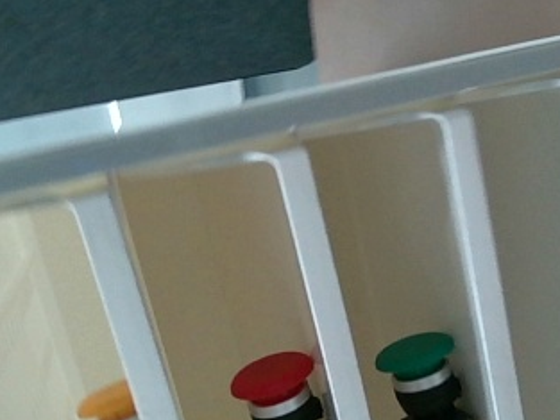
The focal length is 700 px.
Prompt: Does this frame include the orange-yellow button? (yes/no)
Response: Yes.

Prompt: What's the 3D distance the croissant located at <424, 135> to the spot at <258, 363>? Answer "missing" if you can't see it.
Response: missing

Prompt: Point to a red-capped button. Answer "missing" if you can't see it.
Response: <276, 383>

